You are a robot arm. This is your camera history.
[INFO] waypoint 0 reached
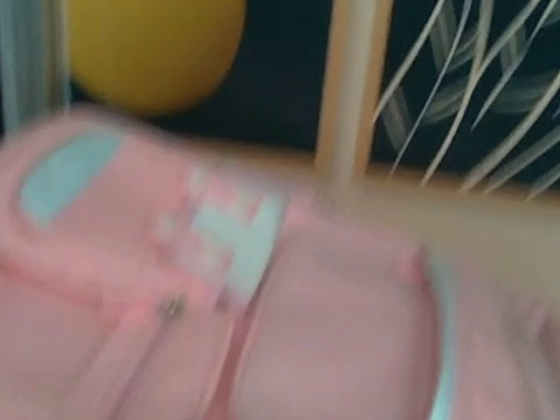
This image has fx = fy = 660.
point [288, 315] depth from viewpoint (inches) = 14
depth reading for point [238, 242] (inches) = 17
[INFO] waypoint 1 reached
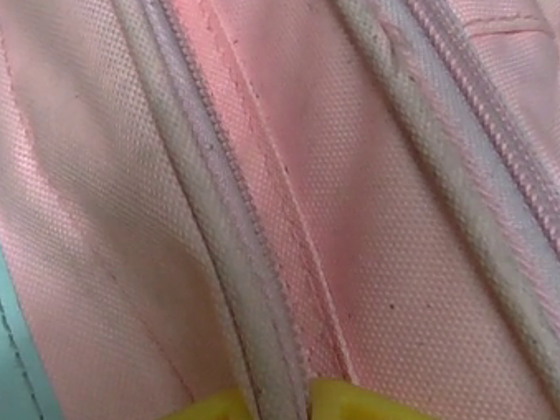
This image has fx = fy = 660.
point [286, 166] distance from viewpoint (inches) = 4
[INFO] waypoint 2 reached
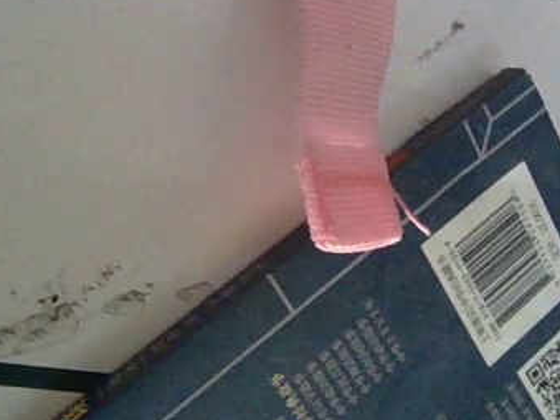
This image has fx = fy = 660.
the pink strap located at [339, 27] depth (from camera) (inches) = 5
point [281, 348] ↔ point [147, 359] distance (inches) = 1
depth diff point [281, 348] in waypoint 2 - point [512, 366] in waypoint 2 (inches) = -1
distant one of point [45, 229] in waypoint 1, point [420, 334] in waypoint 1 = point [45, 229] in waypoint 1
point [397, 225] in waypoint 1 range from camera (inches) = 4
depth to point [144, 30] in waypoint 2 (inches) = 4
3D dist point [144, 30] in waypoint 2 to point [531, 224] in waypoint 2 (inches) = 4
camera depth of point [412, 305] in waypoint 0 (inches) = 15
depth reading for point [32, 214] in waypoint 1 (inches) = 5
